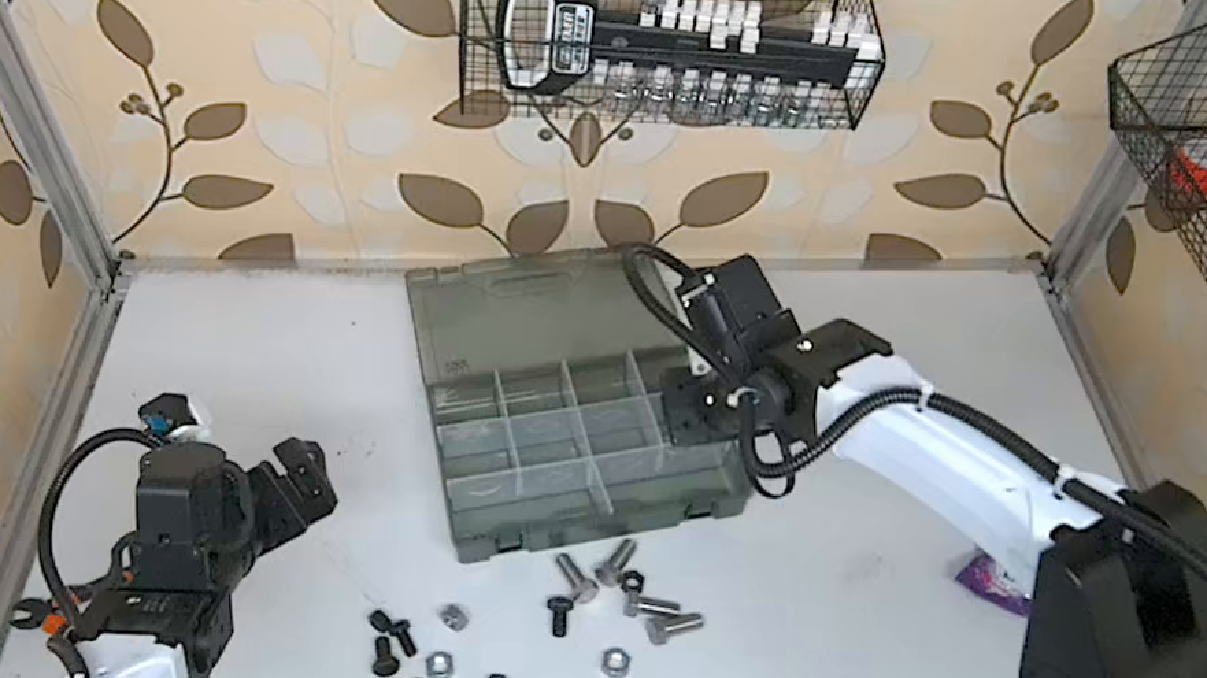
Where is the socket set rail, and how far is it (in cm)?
(666, 58), 85.8 cm
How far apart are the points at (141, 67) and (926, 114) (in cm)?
84.1
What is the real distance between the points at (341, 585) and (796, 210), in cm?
67.9
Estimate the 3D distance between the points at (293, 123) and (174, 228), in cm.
22.8
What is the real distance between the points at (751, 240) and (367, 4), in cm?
53.4
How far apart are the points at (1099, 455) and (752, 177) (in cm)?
47.6
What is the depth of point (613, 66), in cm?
88.3
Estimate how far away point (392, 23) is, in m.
1.015
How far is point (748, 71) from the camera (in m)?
0.866
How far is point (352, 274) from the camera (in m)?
1.221
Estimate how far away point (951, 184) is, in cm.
116.4
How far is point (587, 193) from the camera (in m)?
1.189
